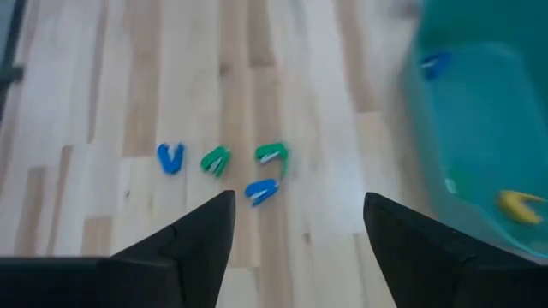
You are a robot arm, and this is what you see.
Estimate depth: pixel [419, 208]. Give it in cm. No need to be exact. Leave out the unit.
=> 32
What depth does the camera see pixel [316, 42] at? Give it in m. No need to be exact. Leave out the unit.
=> 0.39
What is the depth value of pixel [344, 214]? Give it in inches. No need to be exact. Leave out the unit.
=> 13
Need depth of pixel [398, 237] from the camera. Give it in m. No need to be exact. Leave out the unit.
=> 0.08
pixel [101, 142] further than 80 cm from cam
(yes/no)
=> no
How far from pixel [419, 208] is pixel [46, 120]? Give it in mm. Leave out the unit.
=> 513
